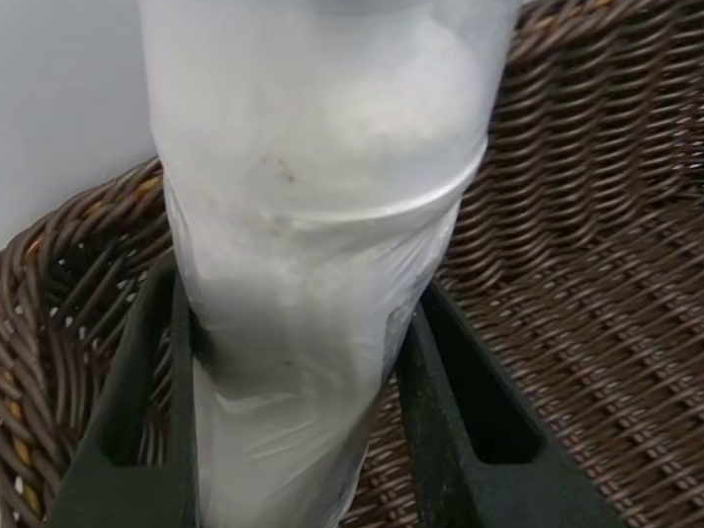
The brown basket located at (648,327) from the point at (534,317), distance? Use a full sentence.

In the real scene, the brown basket located at (648,327) and the point at (534,317) are separated by 1.5 inches, point to point.

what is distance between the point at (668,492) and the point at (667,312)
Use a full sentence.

The point at (667,312) lies at a distance from the point at (668,492) of about 2.6 inches.

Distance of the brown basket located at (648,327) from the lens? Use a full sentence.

The camera sees the brown basket located at (648,327) at a depth of 9.7 inches.

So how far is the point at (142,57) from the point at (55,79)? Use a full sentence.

Going straight from the point at (142,57) to the point at (55,79) covers 0.9 inches.

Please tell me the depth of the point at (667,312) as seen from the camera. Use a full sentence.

The z-distance from the camera to the point at (667,312) is 9.8 inches.

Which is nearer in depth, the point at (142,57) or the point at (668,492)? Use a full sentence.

Between the point at (668,492) and the point at (142,57), the nearer to the camera turns out to be the point at (142,57).

